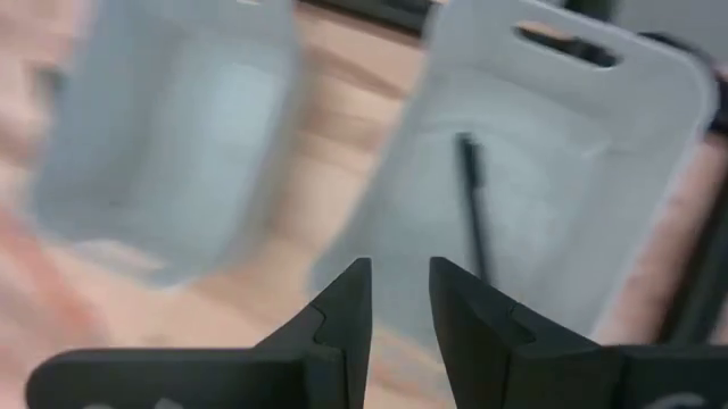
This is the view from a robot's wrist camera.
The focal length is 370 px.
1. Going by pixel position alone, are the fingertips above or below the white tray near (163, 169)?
below
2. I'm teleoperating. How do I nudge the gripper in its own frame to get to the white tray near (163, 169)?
left 184 mm; down 25 mm; forward 209 mm
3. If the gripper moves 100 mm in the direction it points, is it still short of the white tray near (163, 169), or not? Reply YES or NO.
YES
